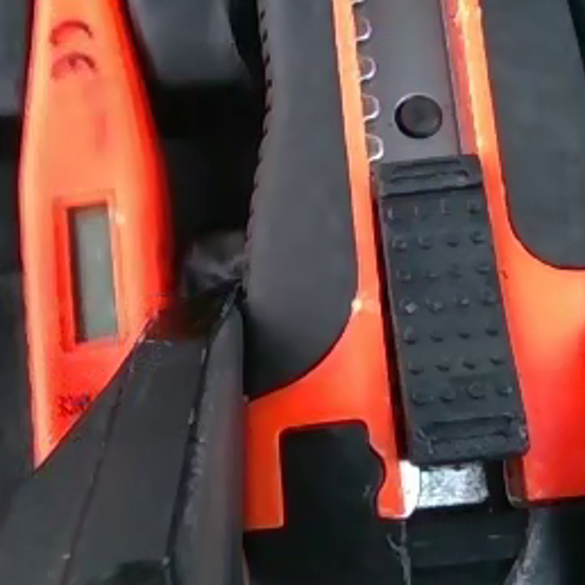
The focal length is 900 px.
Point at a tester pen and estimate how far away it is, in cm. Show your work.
Pixel: (82, 214)
Edges: (25, 114), (147, 107)
Apparent size = sqrt((147 - 25)^2 + (114 - 107)^2) = 122 px
Real size: about 1.5 cm
Depth = focal length * real size / apparent size = 900 * 1.5 / 122 = 11.1 cm
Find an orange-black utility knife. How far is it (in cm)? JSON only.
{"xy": [388, 57], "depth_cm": 10.6}
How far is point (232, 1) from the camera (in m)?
0.113
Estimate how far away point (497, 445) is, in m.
0.089
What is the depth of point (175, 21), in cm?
11.3
